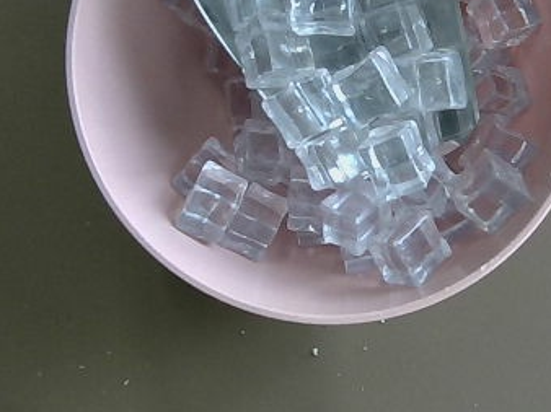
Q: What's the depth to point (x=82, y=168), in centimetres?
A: 40.0
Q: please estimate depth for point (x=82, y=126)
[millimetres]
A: 295
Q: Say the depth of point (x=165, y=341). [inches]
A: 15.6
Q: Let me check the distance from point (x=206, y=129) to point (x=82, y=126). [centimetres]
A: 8.0
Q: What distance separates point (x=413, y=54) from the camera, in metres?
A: 0.281
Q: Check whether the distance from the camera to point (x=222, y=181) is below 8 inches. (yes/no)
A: No
